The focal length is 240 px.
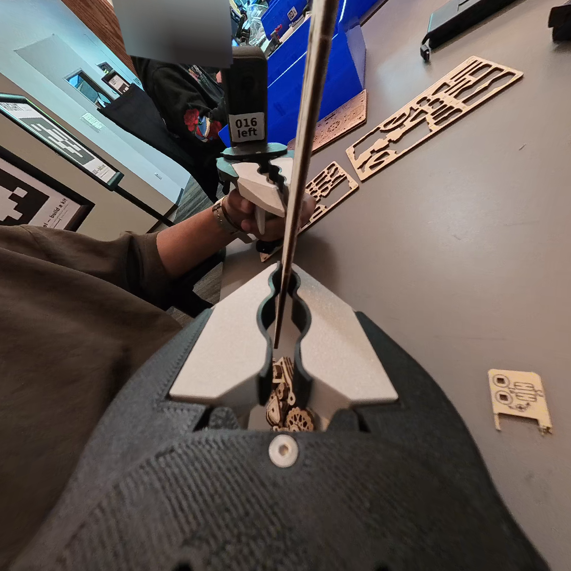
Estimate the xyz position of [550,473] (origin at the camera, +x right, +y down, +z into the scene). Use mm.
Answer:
(128, 91, 116)

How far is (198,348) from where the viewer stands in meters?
0.078

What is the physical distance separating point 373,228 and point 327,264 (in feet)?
0.205

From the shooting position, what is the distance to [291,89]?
40.8 cm

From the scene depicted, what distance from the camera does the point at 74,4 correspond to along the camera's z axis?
4.055ft

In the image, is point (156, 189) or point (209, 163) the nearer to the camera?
point (209, 163)

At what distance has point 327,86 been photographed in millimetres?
399

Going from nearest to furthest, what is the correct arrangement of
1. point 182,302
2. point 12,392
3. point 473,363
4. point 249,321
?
point 249,321
point 473,363
point 12,392
point 182,302

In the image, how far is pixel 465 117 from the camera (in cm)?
24.9

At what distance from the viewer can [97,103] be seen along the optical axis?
12.219ft

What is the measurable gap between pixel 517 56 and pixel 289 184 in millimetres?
283

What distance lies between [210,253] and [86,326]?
195 millimetres

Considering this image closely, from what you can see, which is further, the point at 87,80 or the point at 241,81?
the point at 87,80

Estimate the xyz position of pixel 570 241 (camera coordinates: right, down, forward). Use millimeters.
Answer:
(180, -28, 152)

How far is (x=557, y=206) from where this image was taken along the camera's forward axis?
0.540 feet

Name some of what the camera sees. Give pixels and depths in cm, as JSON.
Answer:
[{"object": "small punched card", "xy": [519, 398], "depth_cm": 13.2}, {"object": "sheet", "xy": [340, 122], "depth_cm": 39.6}]

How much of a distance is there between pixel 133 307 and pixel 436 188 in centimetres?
40.5

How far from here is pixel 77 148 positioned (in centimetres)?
77.5
